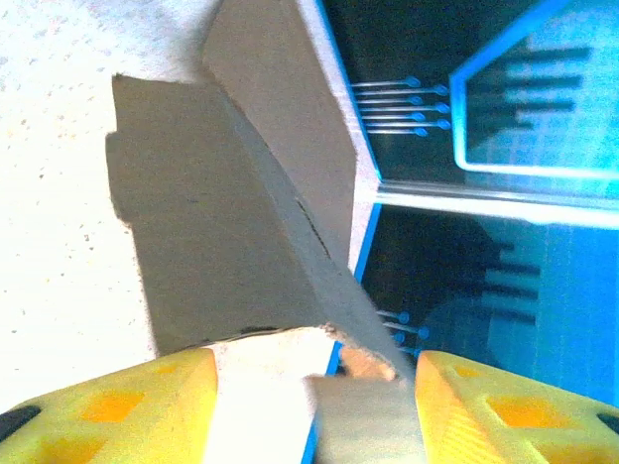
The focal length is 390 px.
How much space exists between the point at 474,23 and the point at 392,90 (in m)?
0.15

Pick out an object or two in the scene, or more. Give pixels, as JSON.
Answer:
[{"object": "cardboard box", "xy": [221, 220]}]

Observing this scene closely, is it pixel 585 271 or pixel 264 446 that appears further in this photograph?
pixel 585 271

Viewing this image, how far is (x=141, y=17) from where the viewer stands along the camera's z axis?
0.813 ft

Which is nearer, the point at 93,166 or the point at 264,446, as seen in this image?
the point at 93,166

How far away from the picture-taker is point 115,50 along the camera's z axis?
236 millimetres

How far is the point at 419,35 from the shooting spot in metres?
0.49

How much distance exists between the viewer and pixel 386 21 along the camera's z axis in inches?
18.97

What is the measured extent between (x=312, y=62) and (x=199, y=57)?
0.17 meters

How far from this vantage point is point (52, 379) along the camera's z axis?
22.7 cm

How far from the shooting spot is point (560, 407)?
0.06m

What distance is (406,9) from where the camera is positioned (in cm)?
46.1

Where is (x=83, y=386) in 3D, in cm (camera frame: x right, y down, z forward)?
(-4.2, 2.9, 7.1)

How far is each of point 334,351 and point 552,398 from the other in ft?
2.00

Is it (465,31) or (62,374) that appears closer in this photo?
(62,374)

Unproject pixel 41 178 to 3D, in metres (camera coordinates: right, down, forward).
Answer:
(-0.145, -0.029, 0.207)

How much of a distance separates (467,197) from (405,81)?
28.5cm

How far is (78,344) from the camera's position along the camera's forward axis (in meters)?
0.24
